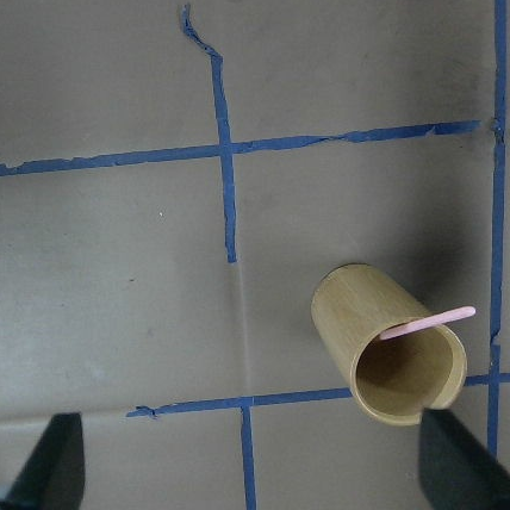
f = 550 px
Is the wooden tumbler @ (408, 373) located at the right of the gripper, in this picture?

Yes

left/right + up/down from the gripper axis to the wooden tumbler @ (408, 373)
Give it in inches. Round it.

6 in to the right, then 3 in down

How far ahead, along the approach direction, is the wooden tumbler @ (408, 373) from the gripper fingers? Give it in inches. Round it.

11 in

